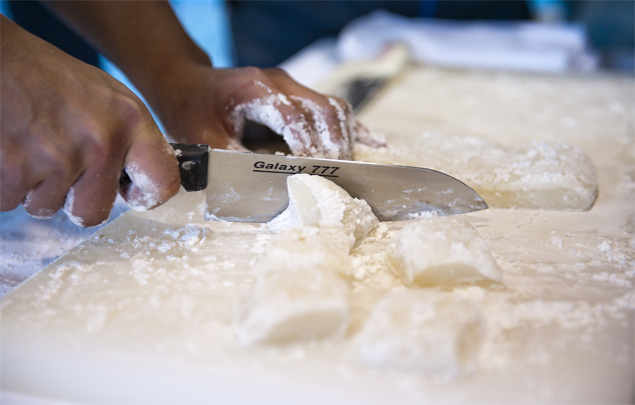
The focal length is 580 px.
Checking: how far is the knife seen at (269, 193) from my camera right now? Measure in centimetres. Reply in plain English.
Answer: Along the camera's viewing axis, the knife seen at (269, 193) is 36 centimetres out.
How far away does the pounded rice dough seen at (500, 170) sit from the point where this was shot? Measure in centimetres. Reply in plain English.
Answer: From the lens, the pounded rice dough seen at (500, 170) is about 39 centimetres away.
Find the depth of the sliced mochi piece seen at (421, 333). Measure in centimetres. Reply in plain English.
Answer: Along the camera's viewing axis, the sliced mochi piece seen at (421, 333) is 25 centimetres out.
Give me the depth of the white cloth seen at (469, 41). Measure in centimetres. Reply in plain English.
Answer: Measured from the camera, the white cloth seen at (469, 41) is 73 centimetres away.
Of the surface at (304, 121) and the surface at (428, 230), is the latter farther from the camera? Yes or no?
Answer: no
